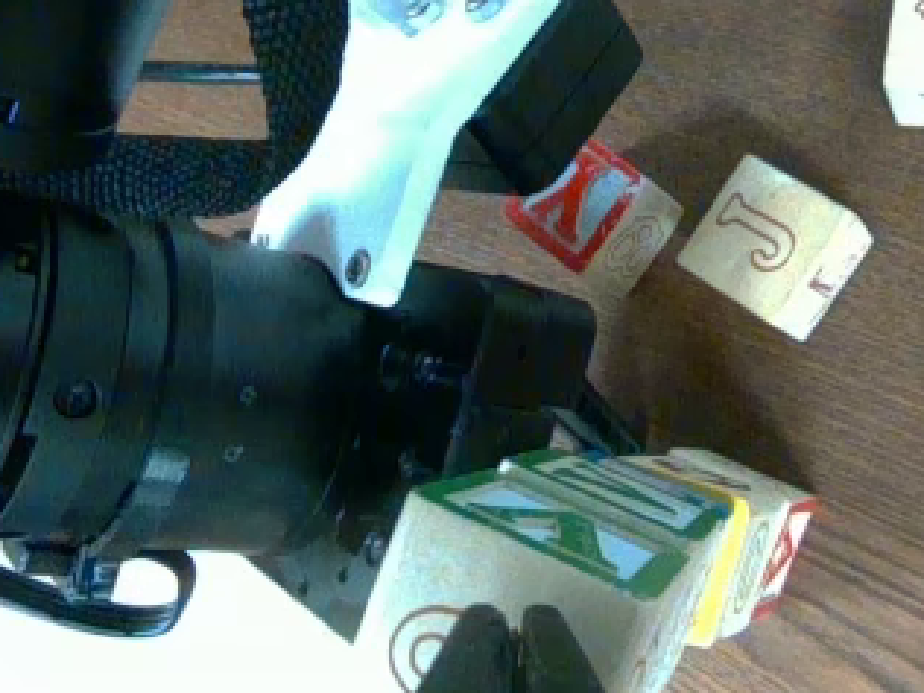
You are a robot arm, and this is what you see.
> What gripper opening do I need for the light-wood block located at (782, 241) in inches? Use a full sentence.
The light-wood block located at (782, 241) has a width of 1.4 inches.
